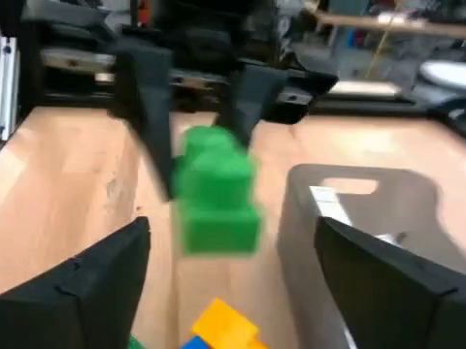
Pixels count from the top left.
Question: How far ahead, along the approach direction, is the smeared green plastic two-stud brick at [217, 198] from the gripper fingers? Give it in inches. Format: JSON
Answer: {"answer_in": 0.4}

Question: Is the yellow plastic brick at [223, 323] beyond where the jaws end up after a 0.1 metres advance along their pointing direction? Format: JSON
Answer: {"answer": false}

